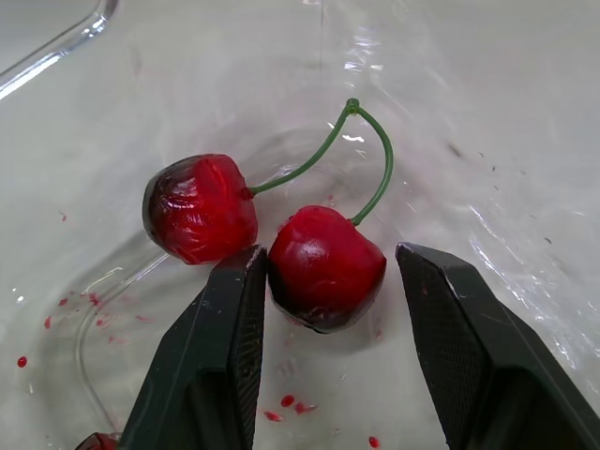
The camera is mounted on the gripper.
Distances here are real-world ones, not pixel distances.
Input: What is the Euclidean distance between pixel <203, 300> and pixel <494, 297>?
Output: 0.058 metres
Input: Report the depth value at pixel <264, 260>.
Output: 0.107 metres
Input: Tell me if pixel <564, 315> is farther away than pixel <494, 297>.
Output: yep
Input: What is the distance between the camera and pixel <203, 300>?
Output: 0.076 metres
Input: How far back from the lens is pixel <182, 208>?
Output: 0.095 metres
Input: Measured from the camera, is pixel <176, 342> farther than pixel <47, 375>?
Output: nope
